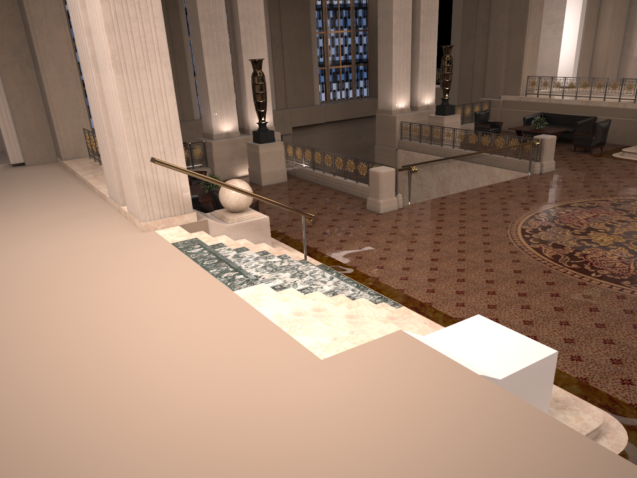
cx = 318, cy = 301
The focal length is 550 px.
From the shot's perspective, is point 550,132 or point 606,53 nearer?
point 550,132

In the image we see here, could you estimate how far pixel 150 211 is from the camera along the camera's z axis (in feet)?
23.3

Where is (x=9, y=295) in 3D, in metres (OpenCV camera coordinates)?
(-3.08, -0.06, 5.46)

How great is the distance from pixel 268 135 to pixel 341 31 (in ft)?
40.5

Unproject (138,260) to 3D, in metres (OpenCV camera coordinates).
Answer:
(-2.03, -0.47, 6.18)

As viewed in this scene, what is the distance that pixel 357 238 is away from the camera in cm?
941

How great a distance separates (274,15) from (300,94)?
296 cm

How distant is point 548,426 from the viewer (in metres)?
3.26

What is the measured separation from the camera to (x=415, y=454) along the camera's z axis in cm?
310

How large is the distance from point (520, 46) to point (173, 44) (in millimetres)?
11599

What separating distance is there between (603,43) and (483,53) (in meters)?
4.97

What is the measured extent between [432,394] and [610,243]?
21.4ft

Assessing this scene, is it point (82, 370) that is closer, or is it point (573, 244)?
point (82, 370)

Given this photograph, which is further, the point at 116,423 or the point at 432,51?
the point at 432,51

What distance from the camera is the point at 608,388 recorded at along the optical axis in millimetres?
5182

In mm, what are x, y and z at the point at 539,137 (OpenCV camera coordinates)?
(5166, -3831, 12803)

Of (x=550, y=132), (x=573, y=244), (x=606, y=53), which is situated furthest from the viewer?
(x=606, y=53)

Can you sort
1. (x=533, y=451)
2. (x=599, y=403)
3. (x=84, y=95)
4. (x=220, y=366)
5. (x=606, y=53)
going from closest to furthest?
(x=533, y=451)
(x=220, y=366)
(x=599, y=403)
(x=84, y=95)
(x=606, y=53)

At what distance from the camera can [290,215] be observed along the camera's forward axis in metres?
10.9

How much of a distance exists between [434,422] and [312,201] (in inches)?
349

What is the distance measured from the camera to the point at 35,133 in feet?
38.3

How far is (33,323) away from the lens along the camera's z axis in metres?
4.87

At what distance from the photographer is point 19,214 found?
8.25m
